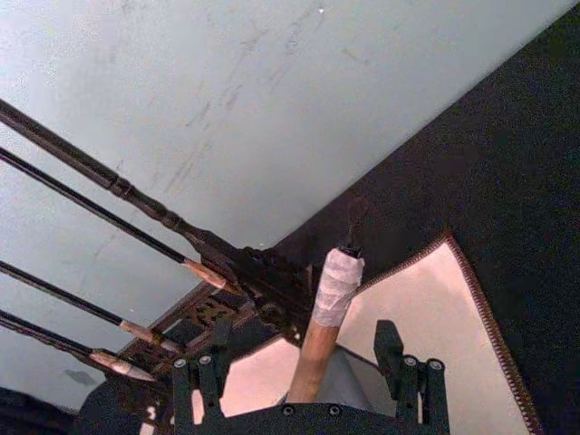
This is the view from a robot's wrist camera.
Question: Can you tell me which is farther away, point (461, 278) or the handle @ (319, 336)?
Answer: Point (461, 278).

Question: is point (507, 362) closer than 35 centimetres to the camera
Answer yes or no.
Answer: Yes.

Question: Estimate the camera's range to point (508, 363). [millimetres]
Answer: 185 millimetres.

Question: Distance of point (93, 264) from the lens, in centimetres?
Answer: 54.7 centimetres.

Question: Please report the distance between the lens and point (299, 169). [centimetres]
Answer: 41.7 centimetres.

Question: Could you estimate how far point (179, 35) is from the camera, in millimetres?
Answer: 330 millimetres.

